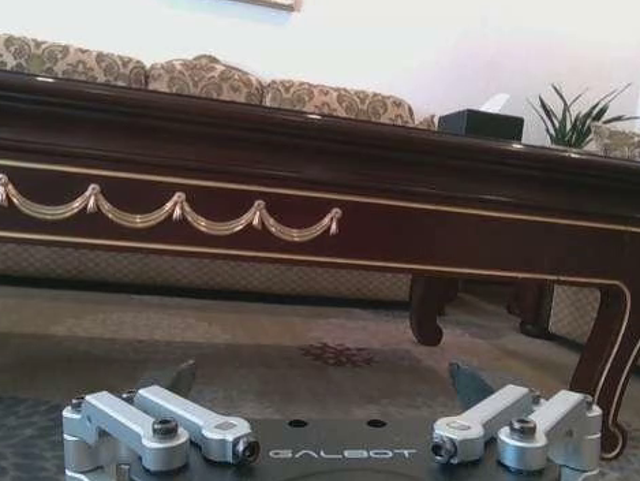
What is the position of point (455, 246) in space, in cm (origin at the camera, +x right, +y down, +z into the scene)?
(20.4, 1.0, 82.0)

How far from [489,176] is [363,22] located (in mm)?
2319

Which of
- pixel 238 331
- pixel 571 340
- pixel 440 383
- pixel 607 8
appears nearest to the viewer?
pixel 440 383

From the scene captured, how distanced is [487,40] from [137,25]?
6.227ft

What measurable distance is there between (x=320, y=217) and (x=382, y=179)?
106 millimetres

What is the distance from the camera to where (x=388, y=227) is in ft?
2.584

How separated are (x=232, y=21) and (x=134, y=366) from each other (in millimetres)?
2096

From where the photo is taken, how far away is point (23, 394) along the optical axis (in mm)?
926

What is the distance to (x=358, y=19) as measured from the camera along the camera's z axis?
285.9cm

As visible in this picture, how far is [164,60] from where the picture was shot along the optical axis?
263.9cm

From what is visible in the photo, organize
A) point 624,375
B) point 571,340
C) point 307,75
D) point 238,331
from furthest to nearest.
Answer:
point 307,75
point 571,340
point 238,331
point 624,375

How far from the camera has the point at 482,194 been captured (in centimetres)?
81.5

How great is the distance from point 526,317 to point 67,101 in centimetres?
167.2

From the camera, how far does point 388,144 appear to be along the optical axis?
74.6 centimetres

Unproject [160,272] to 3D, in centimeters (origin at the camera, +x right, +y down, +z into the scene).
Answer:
(-55.6, 11.2, 183.8)

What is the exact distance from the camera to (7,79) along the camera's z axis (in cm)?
61.1

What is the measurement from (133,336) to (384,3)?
231.2cm

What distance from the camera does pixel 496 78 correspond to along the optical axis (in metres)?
3.086

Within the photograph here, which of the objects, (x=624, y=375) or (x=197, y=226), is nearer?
(x=197, y=226)

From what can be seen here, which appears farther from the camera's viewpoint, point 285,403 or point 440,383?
point 440,383

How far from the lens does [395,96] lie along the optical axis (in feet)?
9.654

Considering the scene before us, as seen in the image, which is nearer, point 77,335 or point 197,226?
point 197,226

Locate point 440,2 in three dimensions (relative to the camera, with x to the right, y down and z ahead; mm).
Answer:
(655, -1305, 2966)
